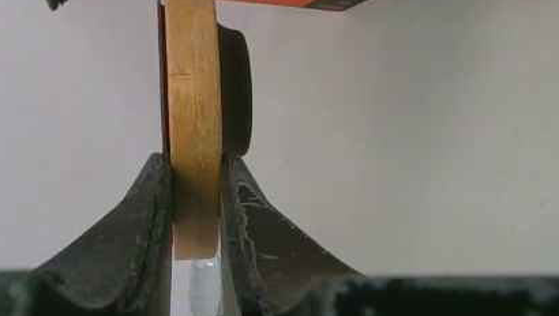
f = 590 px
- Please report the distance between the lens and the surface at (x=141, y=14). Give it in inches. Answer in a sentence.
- Looking through the camera, the surface at (x=141, y=14) is about 26.7 in away.
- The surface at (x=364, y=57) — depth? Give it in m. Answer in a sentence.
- Along the camera's viewing axis, the surface at (x=364, y=57) is 0.511 m out.
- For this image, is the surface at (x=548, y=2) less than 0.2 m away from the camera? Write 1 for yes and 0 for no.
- 0
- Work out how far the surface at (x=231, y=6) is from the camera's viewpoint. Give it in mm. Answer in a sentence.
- Looking through the camera, the surface at (x=231, y=6) is about 725 mm away.
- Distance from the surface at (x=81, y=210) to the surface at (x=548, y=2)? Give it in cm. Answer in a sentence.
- The segment joining the surface at (x=548, y=2) and the surface at (x=81, y=210) has a length of 55.2 cm.
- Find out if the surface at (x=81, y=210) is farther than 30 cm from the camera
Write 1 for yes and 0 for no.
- 1
